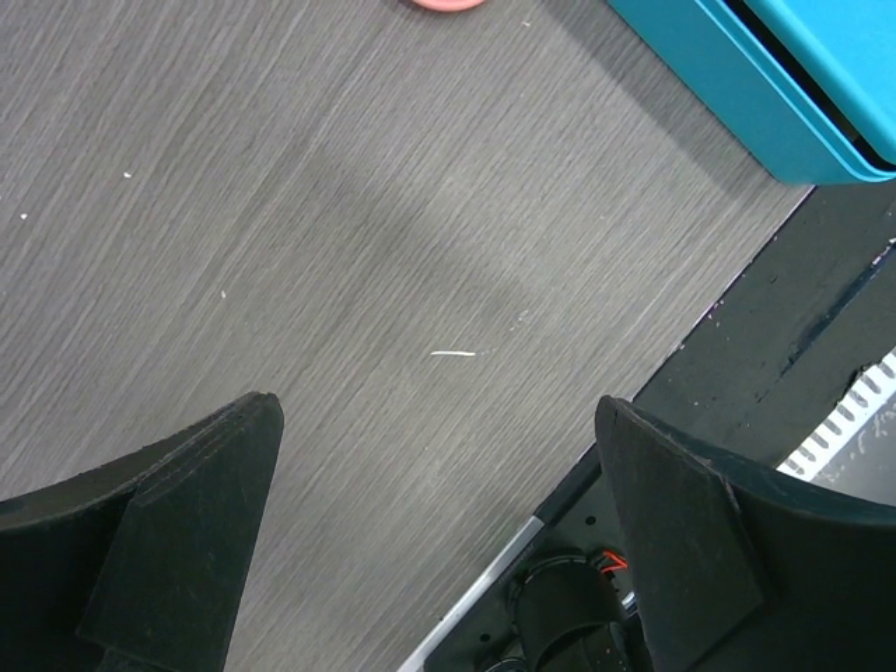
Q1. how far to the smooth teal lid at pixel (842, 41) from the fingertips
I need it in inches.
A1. 8.4in

